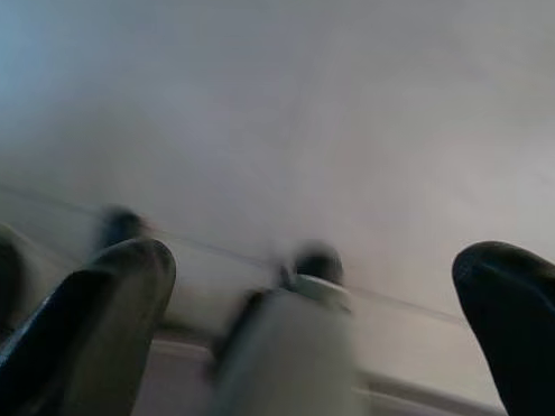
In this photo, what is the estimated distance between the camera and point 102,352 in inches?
2.64

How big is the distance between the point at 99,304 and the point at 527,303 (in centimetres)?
7.1

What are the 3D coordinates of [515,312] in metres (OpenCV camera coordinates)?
(0.043, 0.019, 0.081)

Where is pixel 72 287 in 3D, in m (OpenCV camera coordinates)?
(-0.033, 0.013, 0.074)

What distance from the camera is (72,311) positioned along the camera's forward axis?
0.222ft

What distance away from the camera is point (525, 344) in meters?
0.079

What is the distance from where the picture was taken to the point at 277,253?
0.651 m

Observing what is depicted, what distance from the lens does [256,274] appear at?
650mm

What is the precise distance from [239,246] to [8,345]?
588mm

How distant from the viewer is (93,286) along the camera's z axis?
74 millimetres

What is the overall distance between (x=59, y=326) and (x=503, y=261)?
3.08 inches

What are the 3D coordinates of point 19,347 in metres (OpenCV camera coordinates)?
(-0.036, 0.019, 0.063)

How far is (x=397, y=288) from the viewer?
2.108 feet

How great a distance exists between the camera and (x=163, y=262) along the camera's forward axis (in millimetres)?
102

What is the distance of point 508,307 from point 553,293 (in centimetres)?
1.1

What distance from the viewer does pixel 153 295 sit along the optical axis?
92mm
